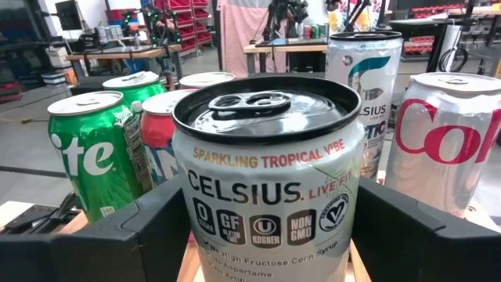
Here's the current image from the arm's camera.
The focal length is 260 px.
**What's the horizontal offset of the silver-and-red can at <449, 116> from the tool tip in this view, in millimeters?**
127 to the right

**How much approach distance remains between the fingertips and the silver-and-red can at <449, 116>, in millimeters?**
71

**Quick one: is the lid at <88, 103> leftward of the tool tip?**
Yes

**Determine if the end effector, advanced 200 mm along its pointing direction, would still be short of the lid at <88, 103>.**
No

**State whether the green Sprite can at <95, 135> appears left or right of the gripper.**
left

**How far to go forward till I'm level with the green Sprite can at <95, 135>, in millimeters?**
78

